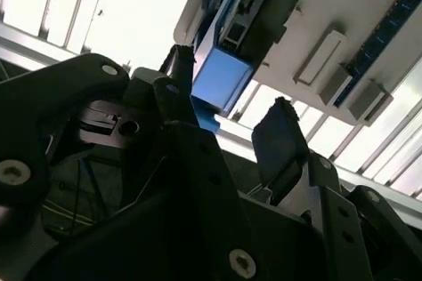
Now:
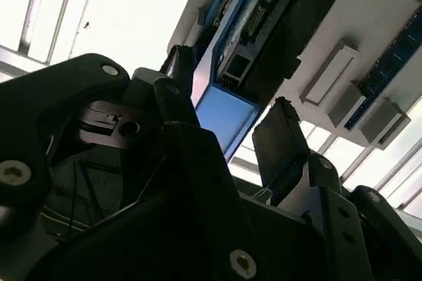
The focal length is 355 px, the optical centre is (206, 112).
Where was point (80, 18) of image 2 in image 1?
[95, 6]
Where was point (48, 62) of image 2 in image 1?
[65, 47]
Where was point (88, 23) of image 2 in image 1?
[102, 11]
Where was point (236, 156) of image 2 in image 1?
[235, 134]
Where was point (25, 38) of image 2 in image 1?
[44, 25]
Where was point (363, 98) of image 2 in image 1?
[350, 77]
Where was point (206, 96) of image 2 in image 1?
[210, 57]
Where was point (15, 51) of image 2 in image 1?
[35, 36]
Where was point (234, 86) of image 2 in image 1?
[233, 49]
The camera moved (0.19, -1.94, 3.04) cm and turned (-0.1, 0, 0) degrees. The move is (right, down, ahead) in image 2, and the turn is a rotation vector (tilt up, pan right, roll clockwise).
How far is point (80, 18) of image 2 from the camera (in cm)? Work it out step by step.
Match in image 1: (95, 6)
Lens distortion: small
With the camera's turn undone = (95, 6) rotated by (0.1, 0, 0) degrees = (95, 5)
Disparity in x = 95 - 80 = 15 px
Pixels from centre = 95 - 206 = -111 px
Depth = (focal length * move right - pixels from centre * move ahead) / disparity = (355 * 0.19 - (-111) * 3.04) / 15 = (67.45 - (-337.44)) / 15 = 404.89 / 15 = 27.0 cm
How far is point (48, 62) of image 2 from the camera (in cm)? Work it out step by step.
Match in image 1: (65, 47)
Lens distortion: small
With the camera's turn undone = (65, 47) rotated by (0.1, 0, 0) degrees = (65, 46)
Disparity in x = 65 - 48 = 17 px
Pixels from centre = 65 - 206 = -141 px
Depth = (focal length * move right - pixels from centre * move ahead) / disparity = (355 * 0.19 - (-141) * 3.04) / 17 = (67.45 - (-428.64)) / 17 = 496.09 / 17 = 29.2 cm
